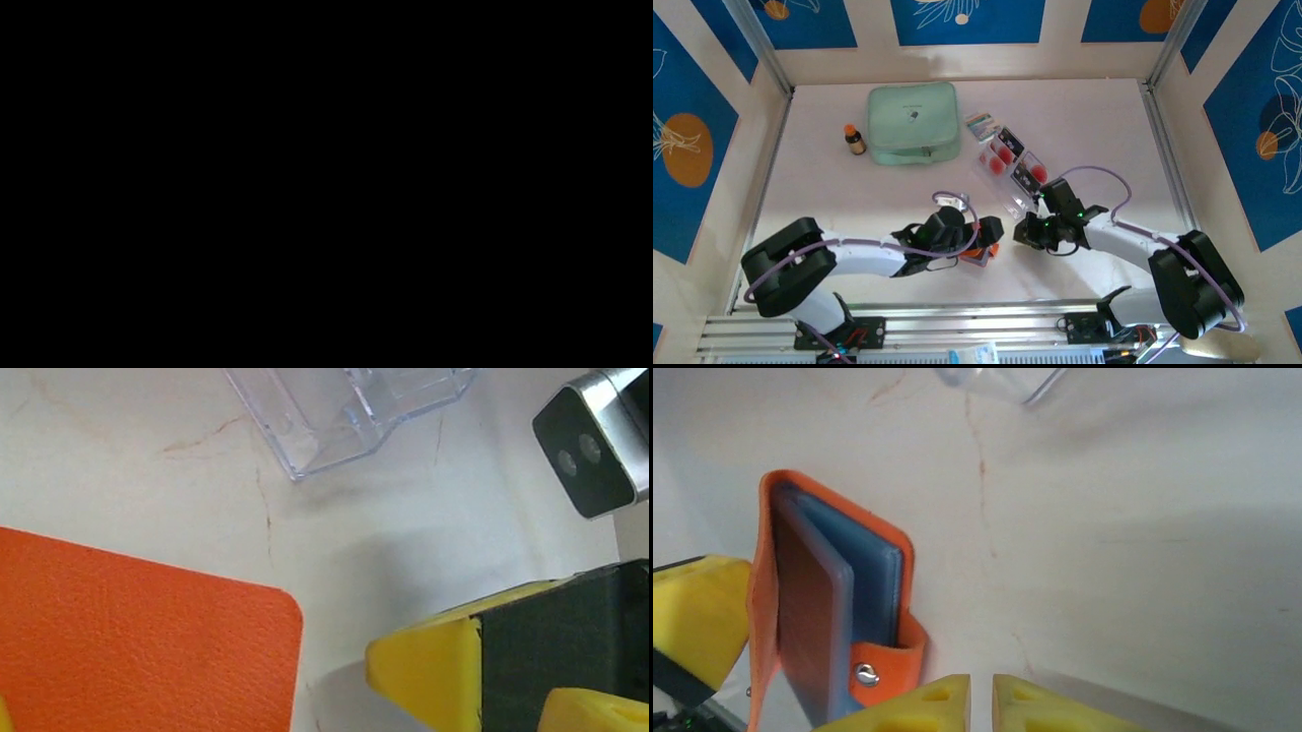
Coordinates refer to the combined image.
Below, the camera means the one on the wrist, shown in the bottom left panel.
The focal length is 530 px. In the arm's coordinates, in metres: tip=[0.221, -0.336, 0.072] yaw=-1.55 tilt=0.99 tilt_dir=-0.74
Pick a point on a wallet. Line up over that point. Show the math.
Wallet: pixel (101, 662)
Where the gripper would land: (210, 709)
Error right in the image ~ -0.019 m
Error up in the image ~ 0.010 m
Image right, in the arm's axes = (cos(yaw), sin(yaw)) = (cos(-1.55), sin(-1.55)) = (0.021, -1.000)
Image up, in the arm's axes = (-sin(yaw), cos(yaw)) = (1.000, 0.021)
Move = error right * image right + error up * image up = -0.019 * (0.021, -1.000) + 0.010 * (1.000, 0.021) = (0.010, 0.019) m
New position = tip + move = (0.221, -0.336) + (0.010, 0.019) = (0.231, -0.317) m
Distance to move = sqrt(0.010**2 + 0.019**2) = 0.021 m
Lined up before the move (within 0.02 m)? 0.021 >= 0.02, so no
